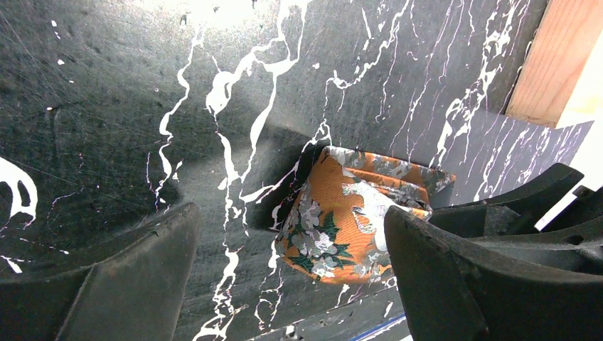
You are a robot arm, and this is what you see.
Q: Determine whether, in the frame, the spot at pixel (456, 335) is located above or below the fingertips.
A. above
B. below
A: B
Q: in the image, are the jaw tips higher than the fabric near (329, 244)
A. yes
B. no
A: A
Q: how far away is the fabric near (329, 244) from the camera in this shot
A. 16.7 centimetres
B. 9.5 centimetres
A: A
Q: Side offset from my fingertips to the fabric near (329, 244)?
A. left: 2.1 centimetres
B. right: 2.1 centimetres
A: B
